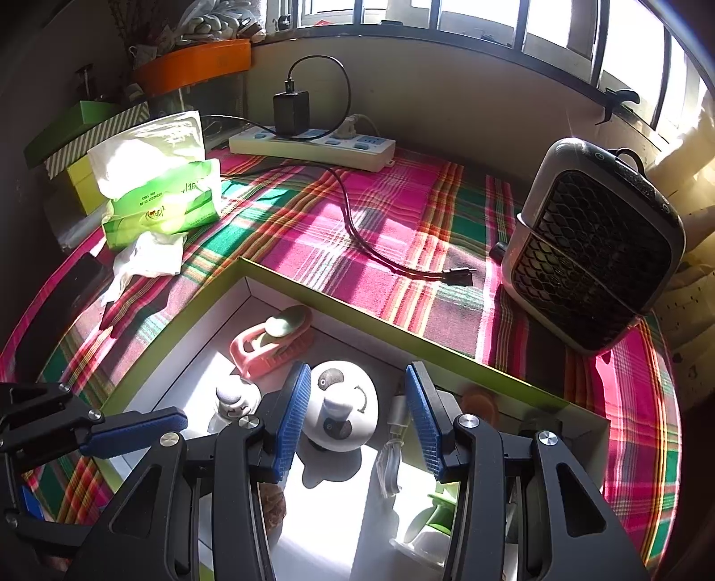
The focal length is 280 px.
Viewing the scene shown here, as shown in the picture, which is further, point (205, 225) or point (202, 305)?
point (205, 225)

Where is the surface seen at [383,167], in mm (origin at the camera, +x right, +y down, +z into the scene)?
(37, -174, 332)

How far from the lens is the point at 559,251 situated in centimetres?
13.4

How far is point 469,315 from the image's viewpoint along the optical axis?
180 mm

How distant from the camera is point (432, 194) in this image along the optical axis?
292mm

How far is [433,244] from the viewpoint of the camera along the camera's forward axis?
0.227 meters

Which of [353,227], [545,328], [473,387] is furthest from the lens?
[353,227]

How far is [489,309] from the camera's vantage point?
183 mm

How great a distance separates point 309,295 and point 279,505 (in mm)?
107

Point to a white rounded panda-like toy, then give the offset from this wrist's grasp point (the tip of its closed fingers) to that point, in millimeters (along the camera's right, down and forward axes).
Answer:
(342, 407), offset (-6, 8, -22)

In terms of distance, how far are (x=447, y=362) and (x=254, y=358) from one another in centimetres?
9.6

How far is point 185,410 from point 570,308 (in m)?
0.249

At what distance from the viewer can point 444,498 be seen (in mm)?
86

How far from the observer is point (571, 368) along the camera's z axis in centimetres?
15.3

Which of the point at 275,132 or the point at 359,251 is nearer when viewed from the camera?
the point at 359,251

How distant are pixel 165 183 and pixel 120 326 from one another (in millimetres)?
152

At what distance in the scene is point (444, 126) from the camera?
381mm

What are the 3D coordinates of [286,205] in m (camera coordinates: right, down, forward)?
(-0.069, -0.094, 0.258)
